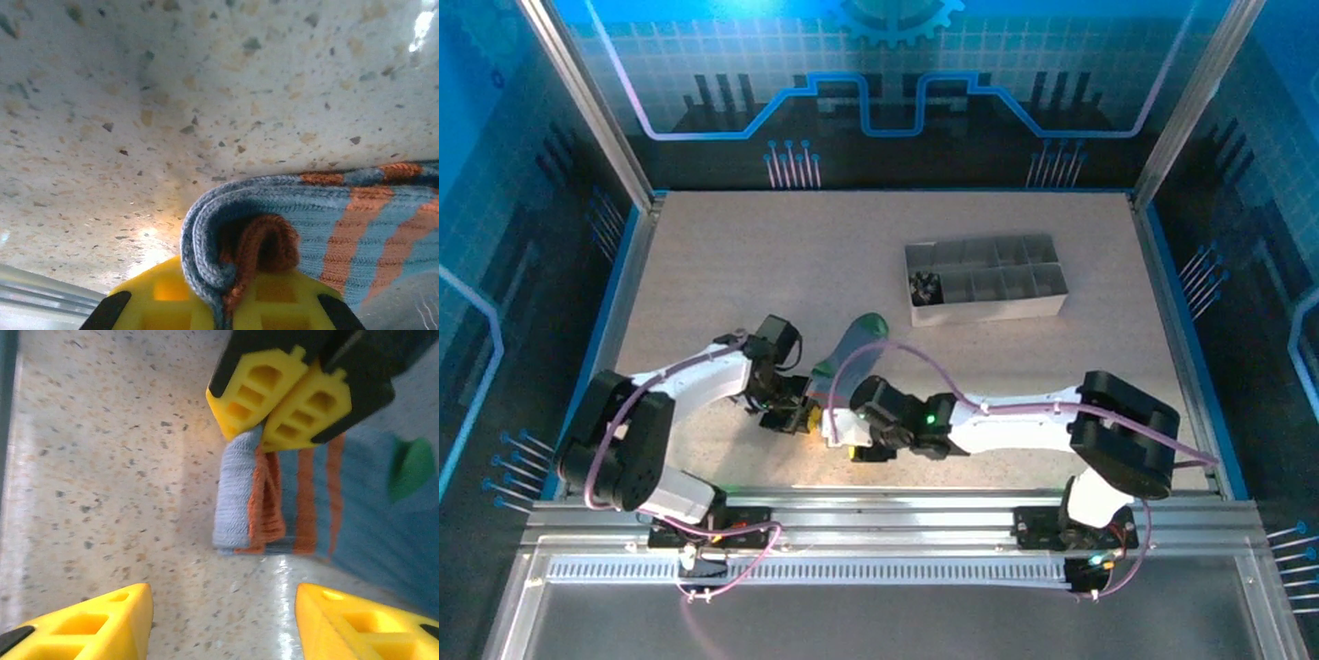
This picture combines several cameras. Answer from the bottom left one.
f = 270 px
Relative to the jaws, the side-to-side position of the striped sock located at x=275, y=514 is 25 millimetres right.
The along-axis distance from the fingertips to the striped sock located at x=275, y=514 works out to 45 millimetres.
